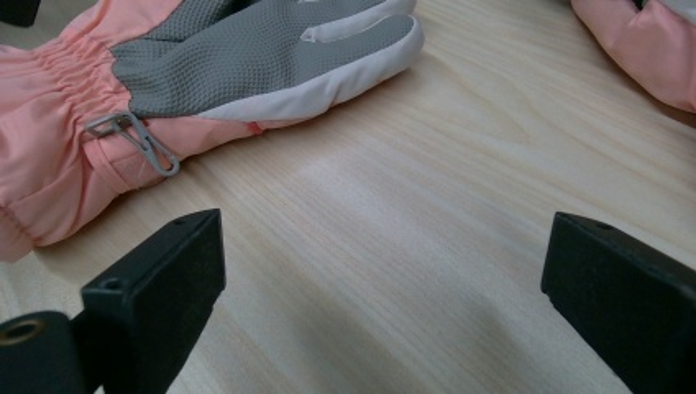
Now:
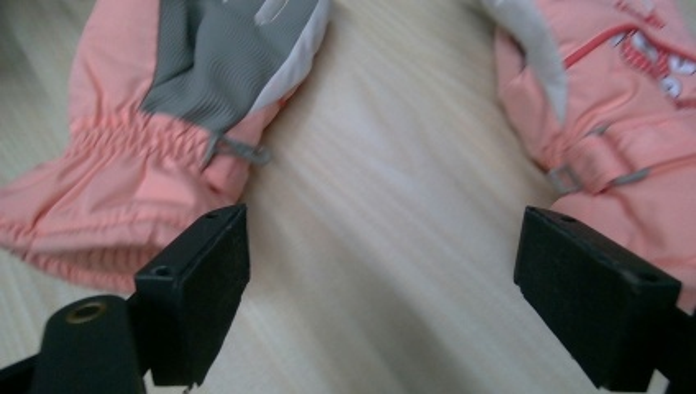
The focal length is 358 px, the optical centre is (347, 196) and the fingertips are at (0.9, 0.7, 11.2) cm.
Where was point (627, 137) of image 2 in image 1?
out of view
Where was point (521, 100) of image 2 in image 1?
[648, 40]
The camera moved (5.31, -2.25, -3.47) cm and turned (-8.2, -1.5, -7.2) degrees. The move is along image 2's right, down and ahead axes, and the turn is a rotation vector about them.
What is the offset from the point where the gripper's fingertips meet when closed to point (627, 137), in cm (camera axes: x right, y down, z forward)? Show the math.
Match in image 1: out of view, so can't triangulate
Depth by eye ≈ 13.2 cm
Right of the camera ≈ 10.5 cm
Down from the camera ≈ -2.2 cm
From the fingertips = (right, down, depth) − fingertips = (10.5, -2.2, 13.2) − (0.9, 0.7, 11.2) = (9.6, -2.9, 2.0) cm
Between the fingers? no
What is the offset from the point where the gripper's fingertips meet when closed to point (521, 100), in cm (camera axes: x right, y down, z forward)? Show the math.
Match in image 1: (648, 40)
Lens distortion: small
With the camera's turn undone = (648, 40) rotated by (8.2, 1.5, 7.2) degrees = (709, 15)
Shift in x = 709 − 521 = 188 px
Pixels from centre = 709 − 347 = 362 px
Depth = (focal length × move right − pixels from centre × move ahead) / shift = (358 × 5.31 − 362 × (-3.47)) / 188 = (1900.98 − (-1256.14)) / 188 = 3157.12 / 188 = 16.8 cm
Right of the camera = (x − centre x) × depth / focal length = (521 − 347) × 16.8 / 358 = 8.2 cm
Down from the camera = (y − centre y) × depth / focal length = (100 − 196) × 16.8 / 358 = -4.5 cm
From the fingertips = (right, down, depth) − fingertips = (8.2, -4.5, 16.8) − (0.9, 0.7, 11.2) = (7.3, -5.2, 5.6) cm
Between the fingers? no
